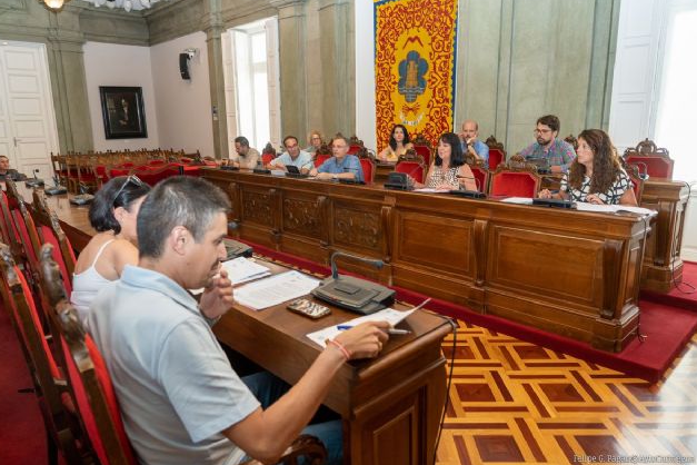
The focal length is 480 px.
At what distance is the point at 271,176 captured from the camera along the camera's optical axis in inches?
197

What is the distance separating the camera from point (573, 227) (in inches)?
114

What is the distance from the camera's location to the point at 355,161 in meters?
5.16

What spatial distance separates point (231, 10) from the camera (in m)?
9.48

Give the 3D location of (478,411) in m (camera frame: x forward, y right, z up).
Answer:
(2.44, 0.66, -0.91)

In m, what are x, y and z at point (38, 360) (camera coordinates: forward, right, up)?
(1.30, -0.85, -0.35)

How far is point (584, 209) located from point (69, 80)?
11777mm

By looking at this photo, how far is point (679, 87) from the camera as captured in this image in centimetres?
490

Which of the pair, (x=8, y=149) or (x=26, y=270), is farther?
(x=8, y=149)

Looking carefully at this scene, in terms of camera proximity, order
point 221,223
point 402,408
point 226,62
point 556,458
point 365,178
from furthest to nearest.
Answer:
point 226,62 → point 365,178 → point 556,458 → point 402,408 → point 221,223

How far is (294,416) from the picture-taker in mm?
1015

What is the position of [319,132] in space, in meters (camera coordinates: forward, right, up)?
(7.75, -0.47, 1.62)

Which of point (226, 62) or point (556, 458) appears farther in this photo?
point (226, 62)

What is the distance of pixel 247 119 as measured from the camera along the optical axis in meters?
10.3

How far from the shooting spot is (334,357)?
1.09 metres

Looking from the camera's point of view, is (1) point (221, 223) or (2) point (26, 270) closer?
(1) point (221, 223)

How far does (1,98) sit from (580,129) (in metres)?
11.3

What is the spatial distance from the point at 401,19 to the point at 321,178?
339 centimetres

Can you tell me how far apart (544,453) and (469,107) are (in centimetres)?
482

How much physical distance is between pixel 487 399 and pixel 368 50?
605 cm

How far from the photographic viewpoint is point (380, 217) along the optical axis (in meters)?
3.96

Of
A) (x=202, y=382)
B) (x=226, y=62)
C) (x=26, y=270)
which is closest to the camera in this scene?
(x=202, y=382)

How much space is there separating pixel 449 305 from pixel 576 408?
1.21 m
